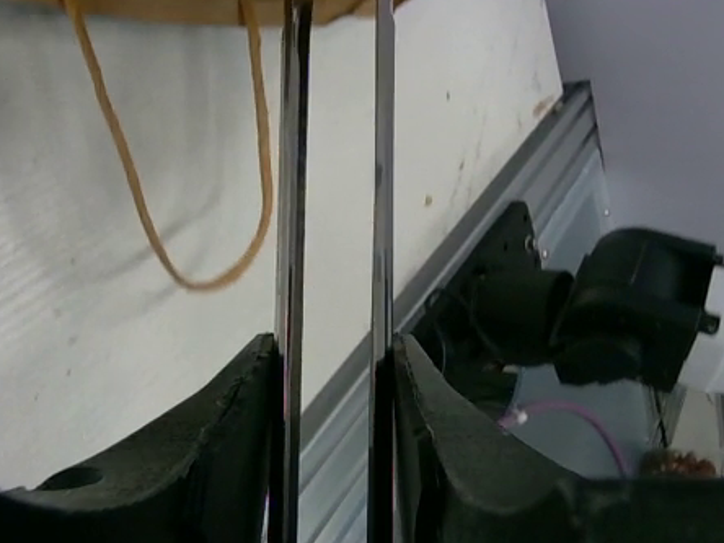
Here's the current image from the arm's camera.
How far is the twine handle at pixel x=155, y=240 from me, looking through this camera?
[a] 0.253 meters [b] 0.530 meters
[a] 0.253 meters
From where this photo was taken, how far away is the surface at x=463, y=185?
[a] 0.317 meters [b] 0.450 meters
[b] 0.450 meters
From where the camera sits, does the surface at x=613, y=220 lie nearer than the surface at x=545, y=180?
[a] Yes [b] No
[b] No
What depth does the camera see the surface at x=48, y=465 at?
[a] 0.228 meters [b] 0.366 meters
[a] 0.228 meters
